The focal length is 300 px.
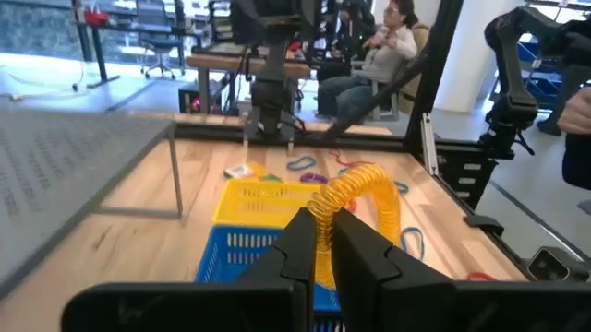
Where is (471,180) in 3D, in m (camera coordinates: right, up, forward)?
(0.463, -0.031, 0.791)

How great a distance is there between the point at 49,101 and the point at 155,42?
1398 millimetres

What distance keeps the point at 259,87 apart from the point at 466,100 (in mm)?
3974

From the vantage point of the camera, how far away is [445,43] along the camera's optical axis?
0.635m

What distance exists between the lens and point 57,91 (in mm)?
3487

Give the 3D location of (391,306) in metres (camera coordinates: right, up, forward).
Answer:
(0.017, -0.025, 0.053)

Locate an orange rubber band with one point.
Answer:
(352,205)

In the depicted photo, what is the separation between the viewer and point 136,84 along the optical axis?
4031 mm

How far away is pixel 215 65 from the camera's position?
73.95 inches

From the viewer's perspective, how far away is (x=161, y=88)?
12.885 feet

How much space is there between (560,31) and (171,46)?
4.158 meters

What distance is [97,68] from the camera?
402.5 cm

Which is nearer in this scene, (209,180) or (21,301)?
(21,301)

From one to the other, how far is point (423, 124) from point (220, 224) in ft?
1.812

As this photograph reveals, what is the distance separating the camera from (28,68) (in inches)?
162.11

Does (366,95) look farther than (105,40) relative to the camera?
No

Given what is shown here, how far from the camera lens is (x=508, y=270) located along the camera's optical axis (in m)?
0.412

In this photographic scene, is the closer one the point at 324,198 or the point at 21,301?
the point at 324,198
